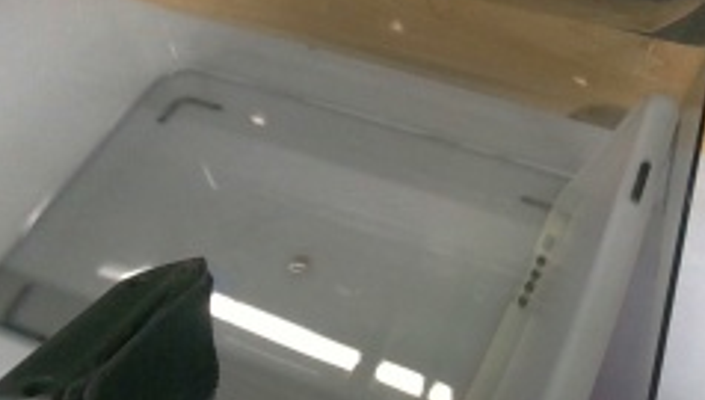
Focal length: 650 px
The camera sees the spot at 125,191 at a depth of 283 mm.
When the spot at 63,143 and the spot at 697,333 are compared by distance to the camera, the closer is the spot at 697,333.
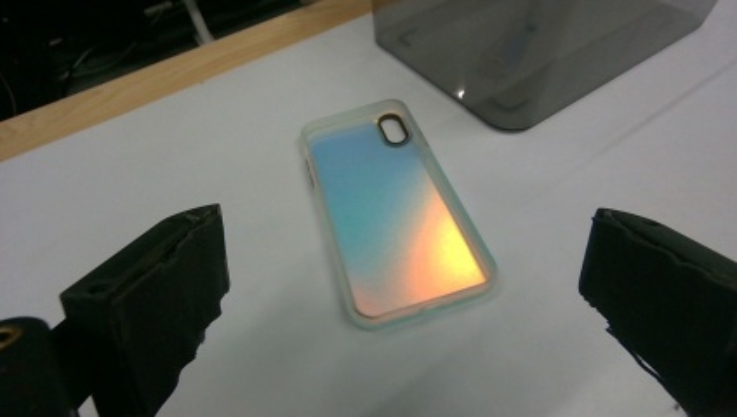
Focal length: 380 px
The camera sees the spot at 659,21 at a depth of 249 mm.
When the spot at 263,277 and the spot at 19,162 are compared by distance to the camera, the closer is the spot at 263,277.
